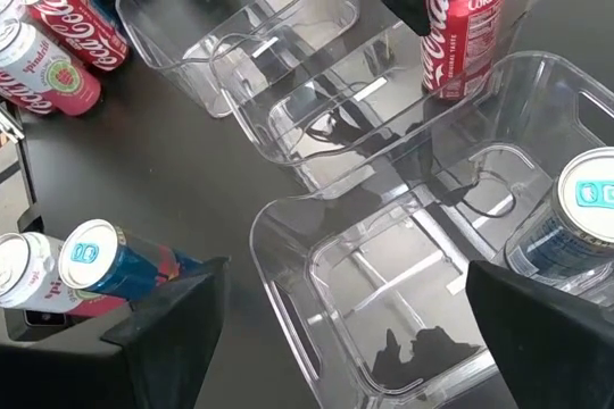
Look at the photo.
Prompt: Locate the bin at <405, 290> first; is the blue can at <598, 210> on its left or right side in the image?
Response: right

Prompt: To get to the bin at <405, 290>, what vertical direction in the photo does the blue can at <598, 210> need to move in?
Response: down

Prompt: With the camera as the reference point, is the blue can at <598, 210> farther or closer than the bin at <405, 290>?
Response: closer

